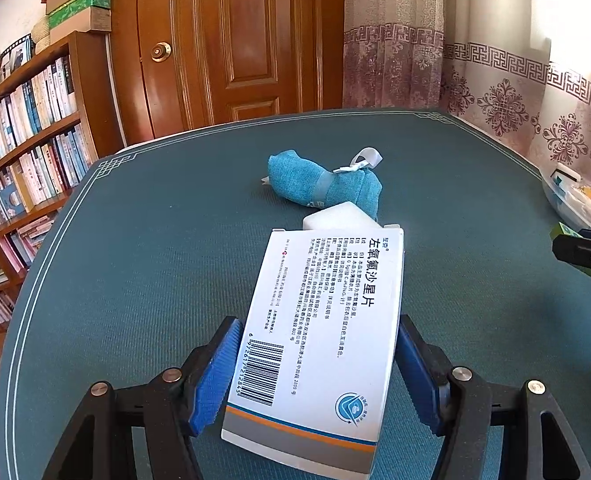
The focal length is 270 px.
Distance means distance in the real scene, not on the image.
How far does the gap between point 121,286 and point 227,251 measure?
0.322ft

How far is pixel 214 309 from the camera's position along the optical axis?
17.5 centimetres

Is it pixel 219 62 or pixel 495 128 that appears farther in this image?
pixel 219 62

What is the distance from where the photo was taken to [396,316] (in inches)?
3.56

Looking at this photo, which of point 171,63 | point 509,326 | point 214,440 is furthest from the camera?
point 171,63

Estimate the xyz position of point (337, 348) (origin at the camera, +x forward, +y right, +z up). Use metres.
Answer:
(0.092, 0.015, -0.039)

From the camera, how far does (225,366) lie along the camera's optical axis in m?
0.093

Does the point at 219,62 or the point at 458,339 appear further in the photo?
the point at 219,62

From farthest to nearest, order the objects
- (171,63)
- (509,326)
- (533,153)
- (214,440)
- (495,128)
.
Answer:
(171,63) > (495,128) > (533,153) > (509,326) > (214,440)

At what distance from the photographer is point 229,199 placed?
10.77 inches

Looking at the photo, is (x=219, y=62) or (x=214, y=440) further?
(x=219, y=62)

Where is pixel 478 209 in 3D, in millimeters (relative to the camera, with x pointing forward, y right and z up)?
(245, 196, 34)

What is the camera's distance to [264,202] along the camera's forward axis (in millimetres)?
265

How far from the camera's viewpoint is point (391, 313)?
0.091 meters

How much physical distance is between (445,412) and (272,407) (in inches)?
2.43

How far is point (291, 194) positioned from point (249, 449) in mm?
201

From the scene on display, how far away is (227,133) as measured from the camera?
0.423m

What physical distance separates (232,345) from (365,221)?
0.424ft

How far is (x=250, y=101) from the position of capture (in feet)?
2.926

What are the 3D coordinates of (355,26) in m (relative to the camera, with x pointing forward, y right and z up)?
(0.600, 0.157, 0.623)

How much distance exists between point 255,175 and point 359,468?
293 mm

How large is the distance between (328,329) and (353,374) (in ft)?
0.064

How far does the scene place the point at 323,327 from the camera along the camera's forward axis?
98 mm
